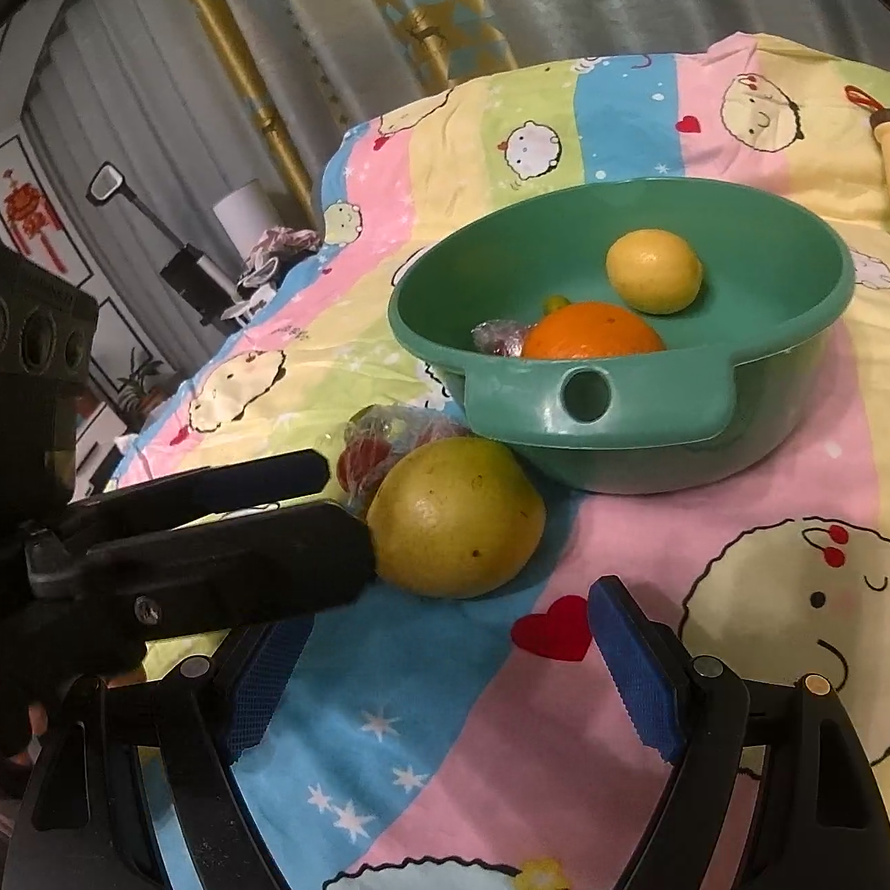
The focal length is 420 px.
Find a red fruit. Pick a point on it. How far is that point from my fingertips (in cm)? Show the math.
Where the fingertips would meet: at (456, 584), depth ≈ 12.9 cm
Red fruit: at (366, 452), depth ≈ 19.8 cm
Ahead = object depth − fingertip depth = 19.8 − 12.9 = 6.9 cm
Right of the fingertips ≈ -4.2 cm
Down from the fingertips ≈ -4.4 cm
Straight-line distance = √(ahead² + right² + down²) = √(6.9² + (-4.2)² + (-4.4)²) = 9.2 cm
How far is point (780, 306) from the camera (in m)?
0.159
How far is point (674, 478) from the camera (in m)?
0.129
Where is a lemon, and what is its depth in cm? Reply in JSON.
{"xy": [655, 270], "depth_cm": 19.7}
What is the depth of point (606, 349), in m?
0.144
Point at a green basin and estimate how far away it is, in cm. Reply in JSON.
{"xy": [693, 412], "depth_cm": 8.2}
